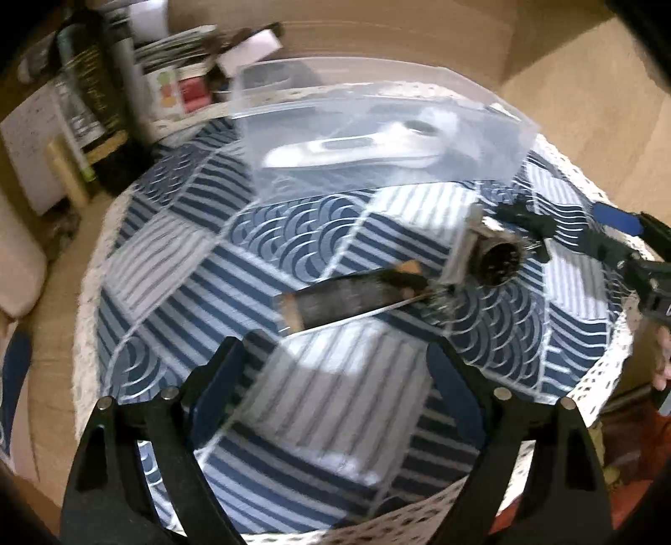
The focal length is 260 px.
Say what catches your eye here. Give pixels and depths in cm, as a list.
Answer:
- dark block (348, 296): 12.4 cm

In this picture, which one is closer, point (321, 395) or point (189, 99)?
point (321, 395)

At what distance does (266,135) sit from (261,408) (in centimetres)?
13.7

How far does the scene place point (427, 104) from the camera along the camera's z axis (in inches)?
5.05

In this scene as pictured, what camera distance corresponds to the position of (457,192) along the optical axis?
19.2 cm

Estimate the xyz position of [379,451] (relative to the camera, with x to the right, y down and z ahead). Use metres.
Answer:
(0.020, 0.079, 0.092)

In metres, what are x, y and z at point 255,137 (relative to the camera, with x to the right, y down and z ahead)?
(-0.043, -0.072, 0.122)

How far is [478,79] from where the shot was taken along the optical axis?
13.07 inches

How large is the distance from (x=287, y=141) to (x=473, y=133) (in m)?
0.14

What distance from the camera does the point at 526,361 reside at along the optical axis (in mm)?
115

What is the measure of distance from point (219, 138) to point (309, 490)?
0.28 m

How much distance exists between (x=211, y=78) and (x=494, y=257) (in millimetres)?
332

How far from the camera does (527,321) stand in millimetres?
129

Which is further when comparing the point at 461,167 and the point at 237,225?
the point at 461,167

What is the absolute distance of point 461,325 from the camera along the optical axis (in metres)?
0.13

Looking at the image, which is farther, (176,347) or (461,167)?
(461,167)

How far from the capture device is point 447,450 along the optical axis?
0.09m

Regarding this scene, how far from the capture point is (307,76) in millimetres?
224
